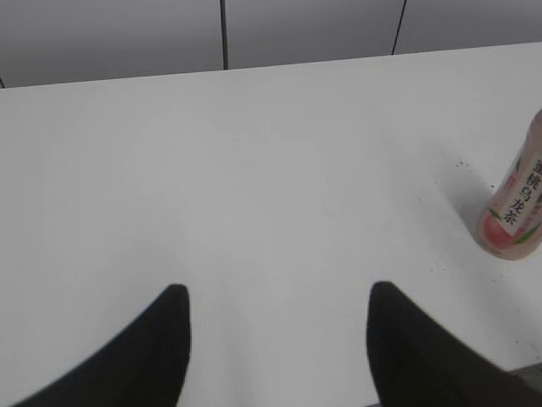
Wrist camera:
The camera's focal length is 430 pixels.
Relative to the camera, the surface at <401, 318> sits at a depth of 3.7 inches.
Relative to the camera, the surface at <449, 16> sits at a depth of 29.5 inches.
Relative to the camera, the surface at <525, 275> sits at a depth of 15.2 inches.
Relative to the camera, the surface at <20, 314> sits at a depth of 14.1 inches.
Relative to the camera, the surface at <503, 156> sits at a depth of 19.6 inches.
